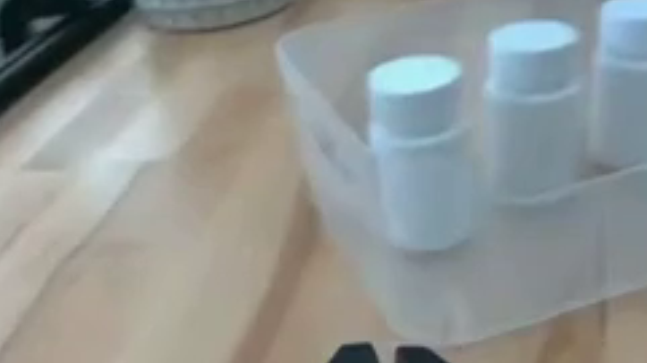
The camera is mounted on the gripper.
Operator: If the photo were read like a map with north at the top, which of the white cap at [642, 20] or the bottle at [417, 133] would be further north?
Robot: the white cap
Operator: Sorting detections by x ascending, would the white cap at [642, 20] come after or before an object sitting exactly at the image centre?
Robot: after
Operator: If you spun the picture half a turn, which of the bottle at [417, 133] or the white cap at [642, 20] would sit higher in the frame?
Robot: the bottle
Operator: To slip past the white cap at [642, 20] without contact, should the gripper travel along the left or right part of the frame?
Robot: left
